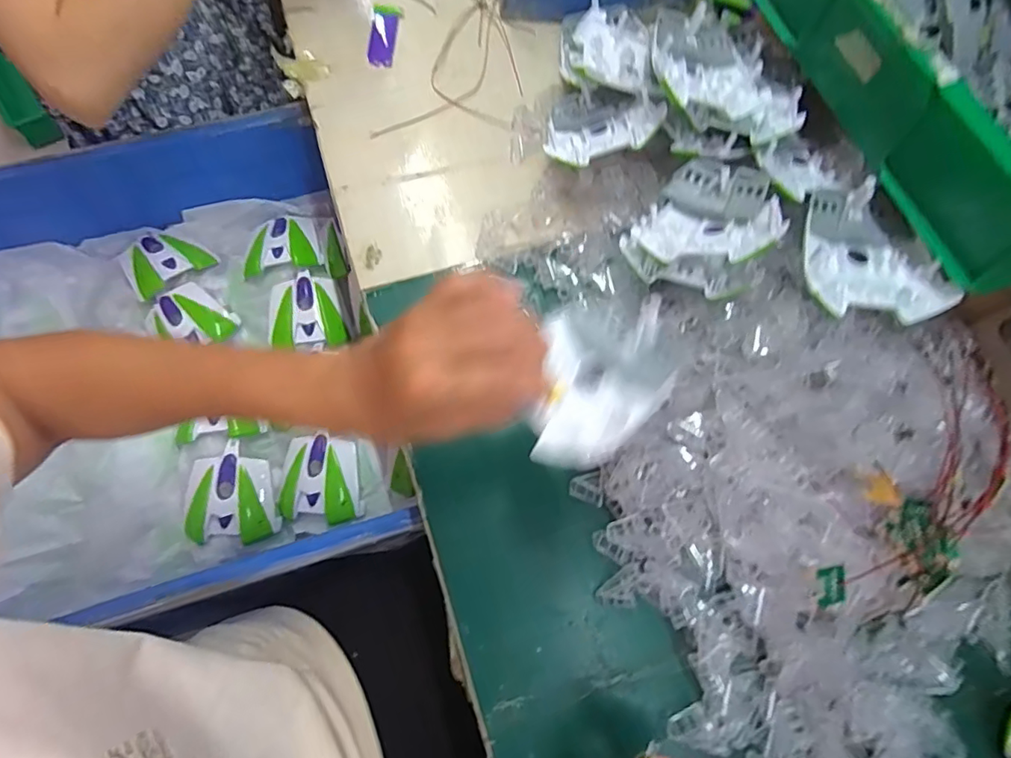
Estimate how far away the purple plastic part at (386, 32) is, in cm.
54.9
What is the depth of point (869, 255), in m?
0.378
